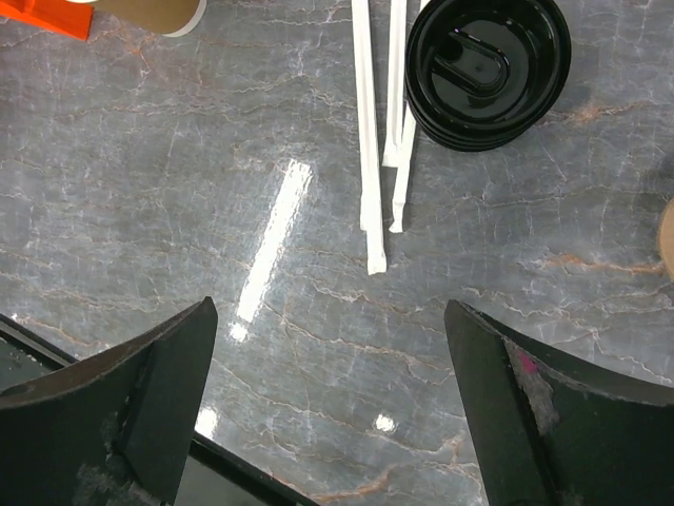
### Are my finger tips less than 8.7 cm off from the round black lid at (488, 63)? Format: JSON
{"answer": false}

